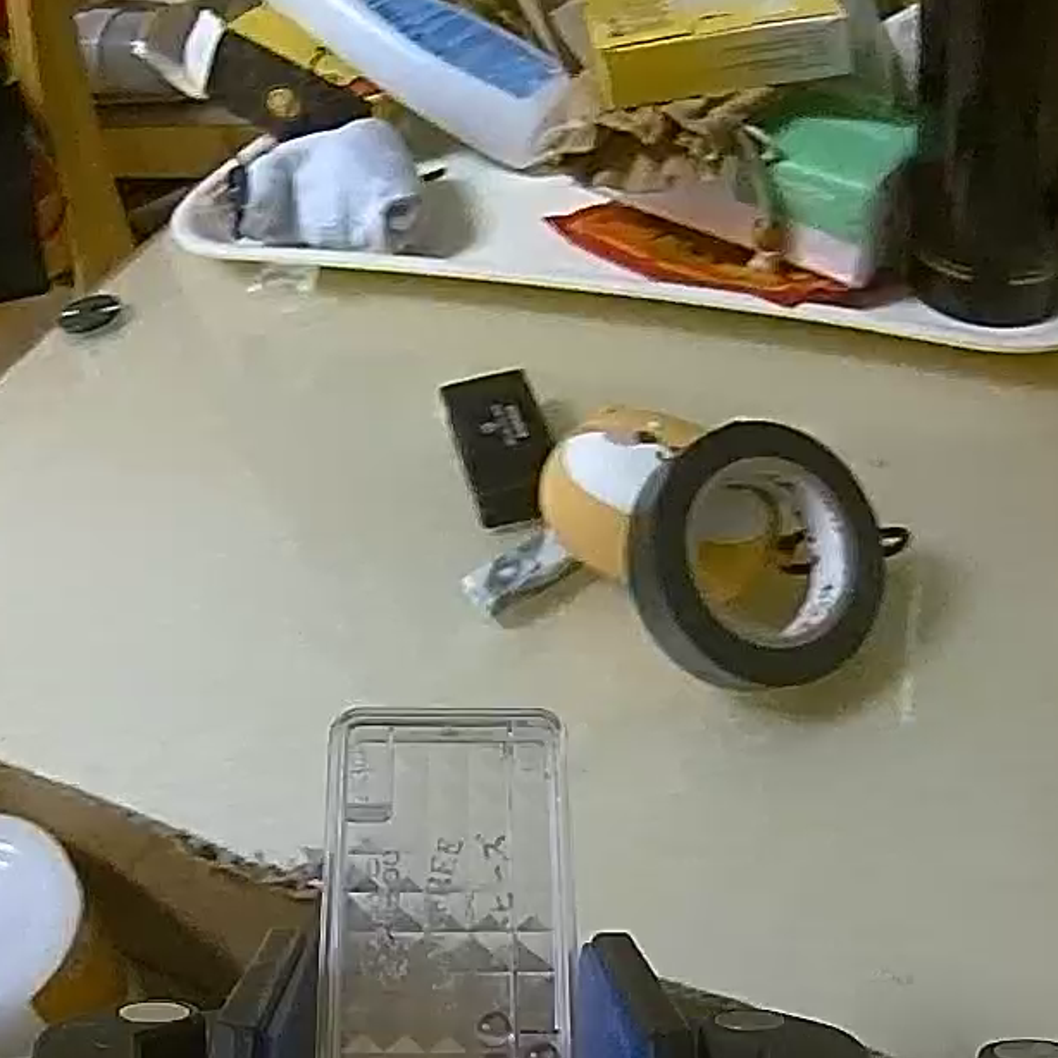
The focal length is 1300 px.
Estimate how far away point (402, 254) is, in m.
0.549
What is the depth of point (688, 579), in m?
0.328
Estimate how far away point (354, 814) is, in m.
0.158
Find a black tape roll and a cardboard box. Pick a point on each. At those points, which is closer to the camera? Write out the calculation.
Black tape roll: at (776, 459), depth ≈ 33.9 cm
Cardboard box: at (709, 14), depth ≈ 44.9 cm
Depths: 33.9 < 44.9
Closer: black tape roll
